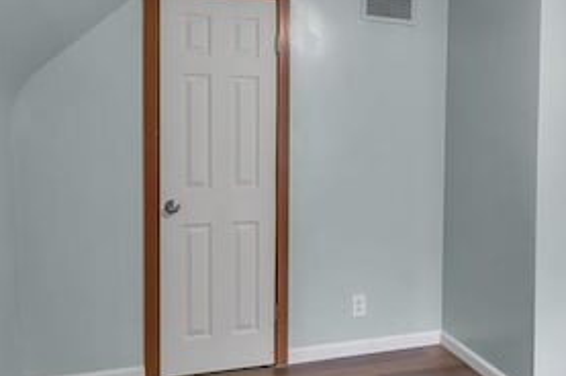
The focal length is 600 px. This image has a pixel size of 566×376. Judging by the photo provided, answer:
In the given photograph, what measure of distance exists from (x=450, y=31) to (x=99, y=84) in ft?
6.38

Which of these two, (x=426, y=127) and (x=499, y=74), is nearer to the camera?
(x=499, y=74)

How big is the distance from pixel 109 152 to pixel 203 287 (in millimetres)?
838

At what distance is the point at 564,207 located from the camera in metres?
2.68

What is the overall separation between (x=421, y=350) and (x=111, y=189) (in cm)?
196

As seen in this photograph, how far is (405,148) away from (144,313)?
5.50ft

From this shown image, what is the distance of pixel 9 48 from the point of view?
2.26 m

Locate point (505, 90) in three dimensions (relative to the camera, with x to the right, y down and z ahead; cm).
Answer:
(113, -49, 288)

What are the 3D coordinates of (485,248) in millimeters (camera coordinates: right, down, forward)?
(1097, 326, 3101)

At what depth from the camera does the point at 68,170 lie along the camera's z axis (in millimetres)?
3120

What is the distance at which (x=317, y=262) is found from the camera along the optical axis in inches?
135

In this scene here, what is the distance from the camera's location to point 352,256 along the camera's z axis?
3462 mm

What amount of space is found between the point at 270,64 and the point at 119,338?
1602mm

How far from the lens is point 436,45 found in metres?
3.45

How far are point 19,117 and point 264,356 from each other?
1.72 m

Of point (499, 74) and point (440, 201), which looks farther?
point (440, 201)

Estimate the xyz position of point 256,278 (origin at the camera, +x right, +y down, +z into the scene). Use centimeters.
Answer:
(-12, 49, 337)

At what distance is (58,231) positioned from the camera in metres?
3.14

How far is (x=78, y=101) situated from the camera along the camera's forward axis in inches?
122

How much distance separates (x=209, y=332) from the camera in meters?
3.34
